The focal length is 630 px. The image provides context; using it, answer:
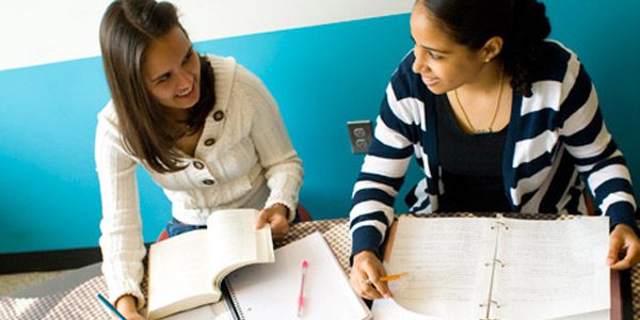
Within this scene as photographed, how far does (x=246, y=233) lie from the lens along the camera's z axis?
3.88ft

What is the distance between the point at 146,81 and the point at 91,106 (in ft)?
2.60

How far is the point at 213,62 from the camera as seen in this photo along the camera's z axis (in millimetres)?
1424

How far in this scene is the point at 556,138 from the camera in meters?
1.17

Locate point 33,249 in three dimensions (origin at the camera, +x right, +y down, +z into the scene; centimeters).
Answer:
(-109, 34, 239)

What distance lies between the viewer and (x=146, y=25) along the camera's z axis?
1174 millimetres

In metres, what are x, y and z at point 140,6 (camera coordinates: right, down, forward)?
(-0.34, -0.29, 1.20)

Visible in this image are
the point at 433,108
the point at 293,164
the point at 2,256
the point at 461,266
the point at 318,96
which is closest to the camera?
the point at 461,266

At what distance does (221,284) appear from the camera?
44.7 inches

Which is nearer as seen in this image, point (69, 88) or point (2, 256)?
point (69, 88)

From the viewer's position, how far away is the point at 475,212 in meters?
1.26

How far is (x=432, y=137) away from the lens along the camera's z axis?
1.25 metres

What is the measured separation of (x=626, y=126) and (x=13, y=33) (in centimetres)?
172

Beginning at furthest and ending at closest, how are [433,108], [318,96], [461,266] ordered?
1. [318,96]
2. [433,108]
3. [461,266]

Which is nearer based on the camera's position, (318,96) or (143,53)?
(143,53)

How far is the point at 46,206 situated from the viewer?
88.4 inches

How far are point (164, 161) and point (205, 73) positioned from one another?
21 centimetres

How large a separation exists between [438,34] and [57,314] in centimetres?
86

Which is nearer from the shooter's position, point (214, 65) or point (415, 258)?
point (415, 258)

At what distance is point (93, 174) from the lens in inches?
83.4

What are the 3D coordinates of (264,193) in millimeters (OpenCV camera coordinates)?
(-143, 86, 1594)

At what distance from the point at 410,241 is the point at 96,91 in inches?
47.6

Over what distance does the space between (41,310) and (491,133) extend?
925mm
